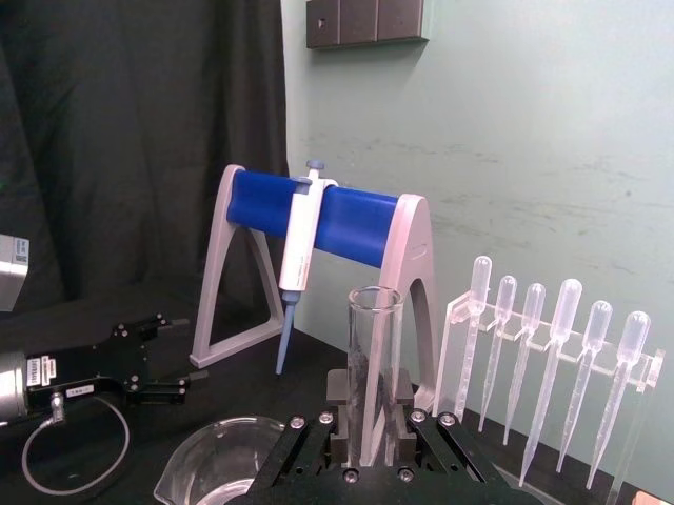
I want to know how far point 472,156 is from the test tube near 374,348. Use centimetres. Tell me briefly. It may not be in the frame, in which case answer skip.
=> Roughly 66 cm.
What's the 3D distance point 210,368 to point 650,411 (centimetres)? Tell me briefly.
=> About 68 cm.
Compute the norm of the vector from point 160,32 to point 315,436. Use centimetres. Tell me briefly.
=> roughly 81 cm
